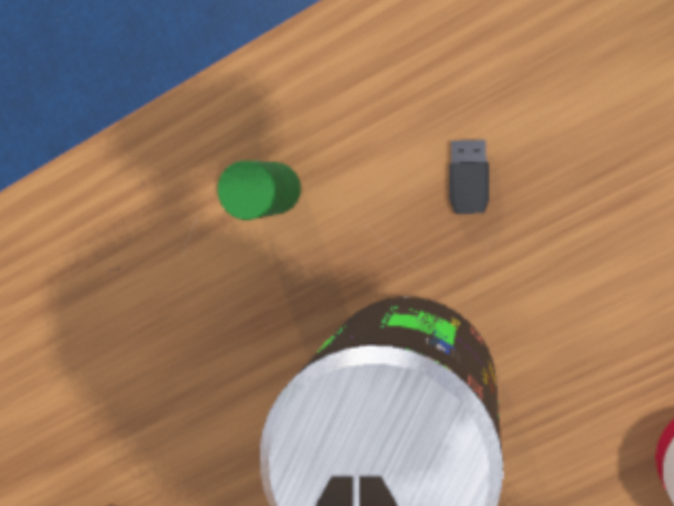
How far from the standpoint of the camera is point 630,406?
0.334 m

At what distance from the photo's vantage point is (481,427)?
0.236m

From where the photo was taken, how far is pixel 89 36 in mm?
1244

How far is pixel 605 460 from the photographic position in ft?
1.109

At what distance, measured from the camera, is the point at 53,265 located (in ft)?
1.222

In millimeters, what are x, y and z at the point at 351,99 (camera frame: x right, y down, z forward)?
(6, -63, 342)

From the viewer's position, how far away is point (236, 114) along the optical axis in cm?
35.1

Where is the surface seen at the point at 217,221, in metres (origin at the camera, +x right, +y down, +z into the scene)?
(-0.052, -0.013, 0.357)

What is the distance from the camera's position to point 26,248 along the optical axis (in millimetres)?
374

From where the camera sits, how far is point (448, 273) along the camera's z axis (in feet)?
1.122
